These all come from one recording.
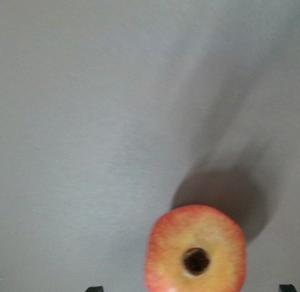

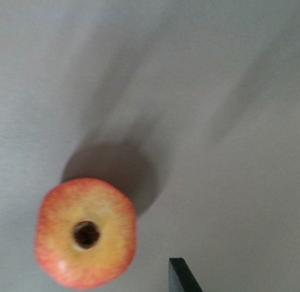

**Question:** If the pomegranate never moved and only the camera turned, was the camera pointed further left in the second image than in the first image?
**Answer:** No.

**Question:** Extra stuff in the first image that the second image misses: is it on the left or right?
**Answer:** Left.

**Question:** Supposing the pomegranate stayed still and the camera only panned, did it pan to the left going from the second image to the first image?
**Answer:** Yes.

